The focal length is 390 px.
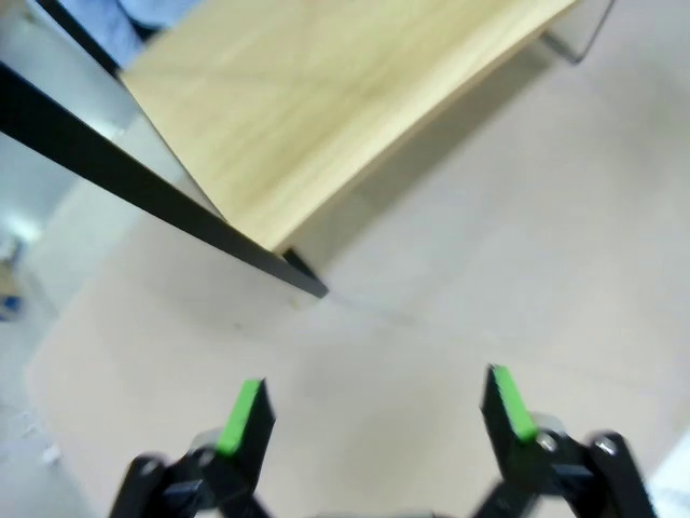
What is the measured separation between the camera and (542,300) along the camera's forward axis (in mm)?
339

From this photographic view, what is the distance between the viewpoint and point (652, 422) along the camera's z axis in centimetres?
30.8

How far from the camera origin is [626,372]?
319mm

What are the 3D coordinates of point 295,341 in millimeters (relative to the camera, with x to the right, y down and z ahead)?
(-53, 59, 357)

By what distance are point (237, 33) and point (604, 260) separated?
384 millimetres

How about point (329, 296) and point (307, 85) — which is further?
point (329, 296)

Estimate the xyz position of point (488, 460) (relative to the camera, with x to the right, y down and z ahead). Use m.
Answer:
(0.128, 0.171, 0.325)

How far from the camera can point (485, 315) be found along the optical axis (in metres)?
0.344

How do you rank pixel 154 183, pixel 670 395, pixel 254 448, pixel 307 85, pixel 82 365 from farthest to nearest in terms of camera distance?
pixel 82 365, pixel 670 395, pixel 307 85, pixel 154 183, pixel 254 448

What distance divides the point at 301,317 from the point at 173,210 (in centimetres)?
22.2

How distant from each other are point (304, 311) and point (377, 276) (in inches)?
2.97

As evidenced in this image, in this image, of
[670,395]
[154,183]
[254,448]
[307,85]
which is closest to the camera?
[254,448]

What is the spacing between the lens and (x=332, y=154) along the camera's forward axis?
20.6 centimetres

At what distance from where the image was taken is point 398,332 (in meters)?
0.349

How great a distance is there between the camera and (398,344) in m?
0.348

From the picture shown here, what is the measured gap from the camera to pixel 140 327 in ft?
1.223

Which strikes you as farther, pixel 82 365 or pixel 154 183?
pixel 82 365

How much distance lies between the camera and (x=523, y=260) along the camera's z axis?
1.137 ft

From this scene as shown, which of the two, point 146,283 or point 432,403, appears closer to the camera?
point 432,403

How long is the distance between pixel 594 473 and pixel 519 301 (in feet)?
0.926

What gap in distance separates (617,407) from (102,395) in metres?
0.553

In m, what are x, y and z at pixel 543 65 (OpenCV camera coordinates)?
(0.225, -0.252, 0.374)

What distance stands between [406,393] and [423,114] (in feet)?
0.787
